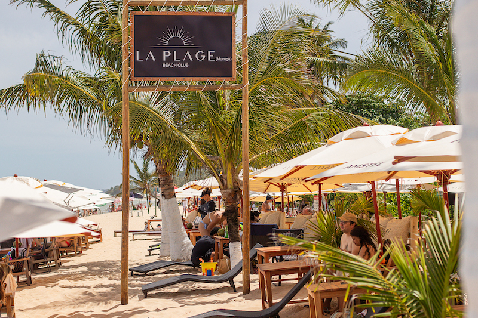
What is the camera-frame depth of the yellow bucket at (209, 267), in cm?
765.6
